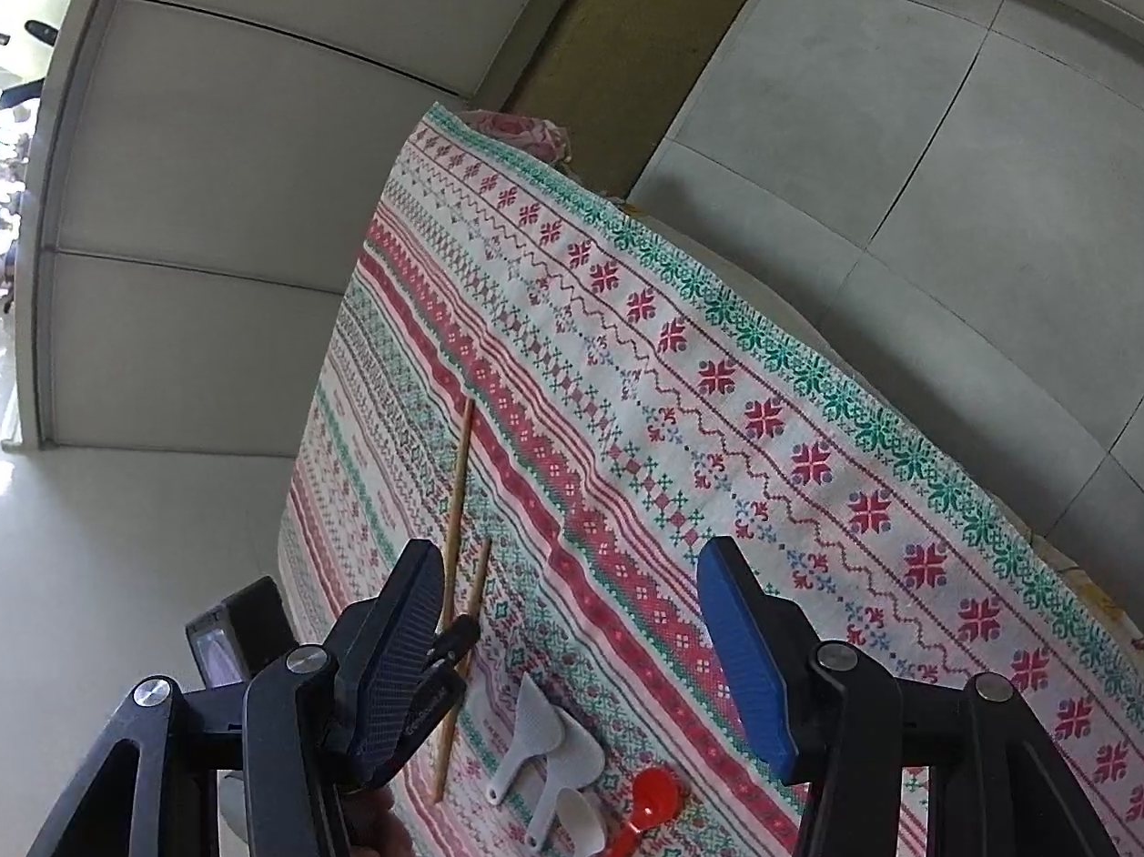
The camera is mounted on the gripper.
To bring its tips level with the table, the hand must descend 0.11 metres.
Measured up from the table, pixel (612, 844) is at 0.00 metres.
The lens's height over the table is 0.20 metres.
